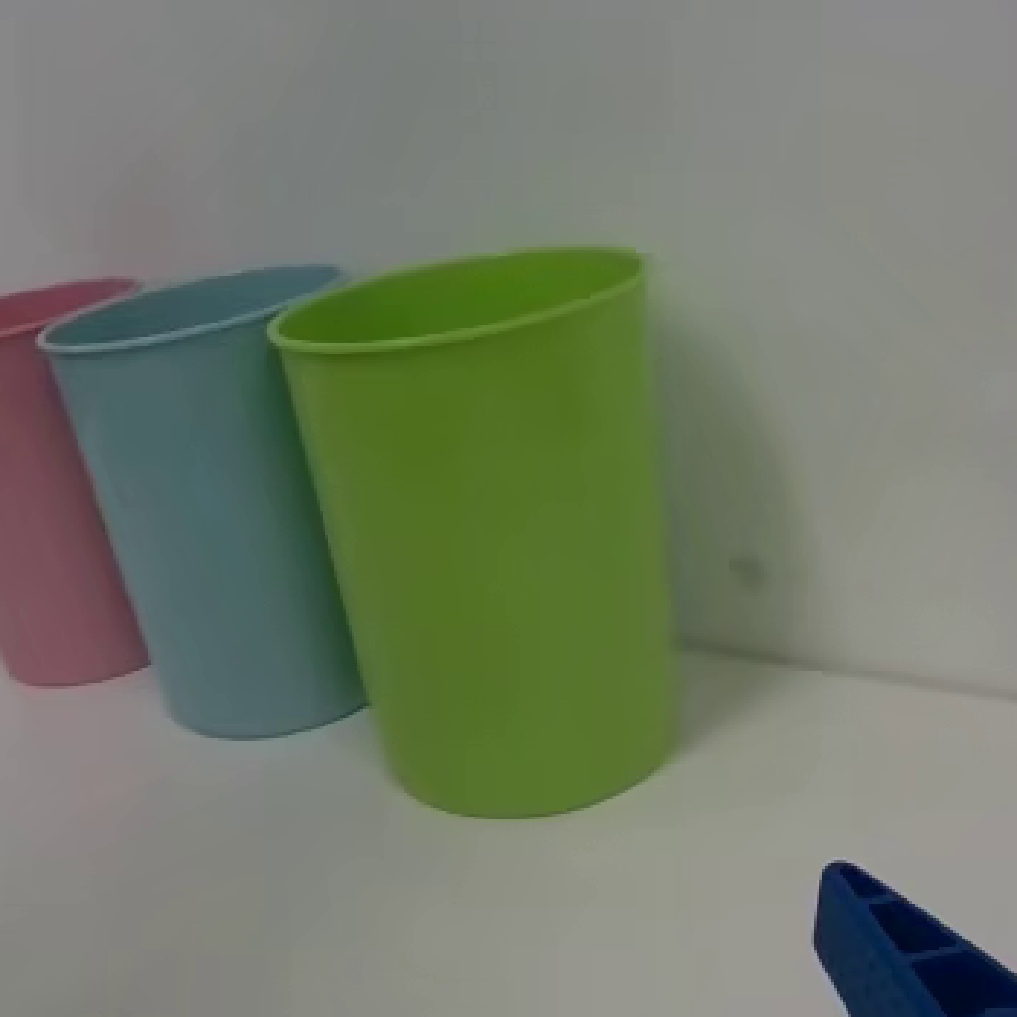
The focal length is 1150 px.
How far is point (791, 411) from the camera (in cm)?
53.0
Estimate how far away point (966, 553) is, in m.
0.51
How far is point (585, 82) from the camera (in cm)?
51.8
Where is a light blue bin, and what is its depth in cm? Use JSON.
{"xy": [187, 434], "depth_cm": 53.8}
